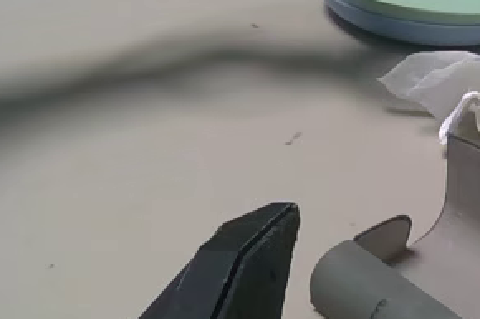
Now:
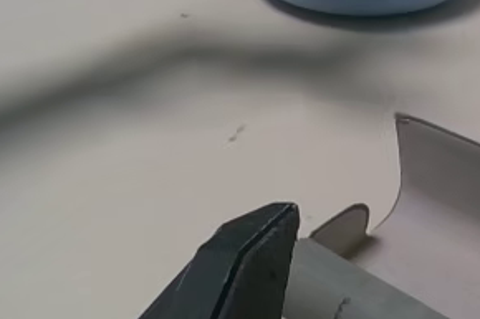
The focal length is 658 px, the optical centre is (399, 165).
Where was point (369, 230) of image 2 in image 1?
[410, 242]
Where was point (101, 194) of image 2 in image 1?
[161, 178]
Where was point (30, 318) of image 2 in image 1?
[85, 282]
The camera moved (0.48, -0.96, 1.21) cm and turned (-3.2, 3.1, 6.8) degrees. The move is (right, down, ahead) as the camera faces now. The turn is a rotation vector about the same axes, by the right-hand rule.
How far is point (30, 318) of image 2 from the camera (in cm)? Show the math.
Match in image 1: (85, 282)
Lens distortion: small
Without the rotation = (85, 282) rotated by (3.2, -3.1, -6.8) degrees = (58, 286)
Shift in y = 286 − 318 = -32 px
Pixels from centre = 286 − 165 = 121 px
Depth = (focal length × move down − pixels from centre × move ahead) ÷ shift = (658 × (-0.96) − 121 × 1.21) ÷ (-32) = (-631.68 − 146.41) ÷ (-32) = -778.09 ÷ (-32) = 24.3 cm
